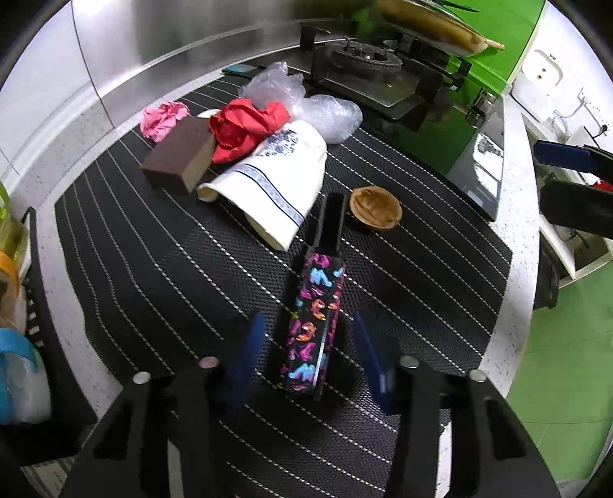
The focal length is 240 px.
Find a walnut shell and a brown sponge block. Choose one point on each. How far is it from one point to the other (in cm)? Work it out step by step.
Walnut shell: at (377, 209), depth ≈ 15.7 cm
Brown sponge block: at (179, 161), depth ≈ 14.8 cm
Offset in the image plane ≈ 15.1 cm
Depth offset = 15.7 - 14.8 = 0.9 cm
Straight-line distance = sqrt(offset in the image plane^2 + depth offset^2) = sqrt(15.1^2 + 0.9^2) = 15.1 cm
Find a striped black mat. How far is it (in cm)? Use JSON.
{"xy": [153, 268], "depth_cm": 13.8}
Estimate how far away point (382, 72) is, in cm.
23.7
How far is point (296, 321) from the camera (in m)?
0.11
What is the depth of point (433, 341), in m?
0.14
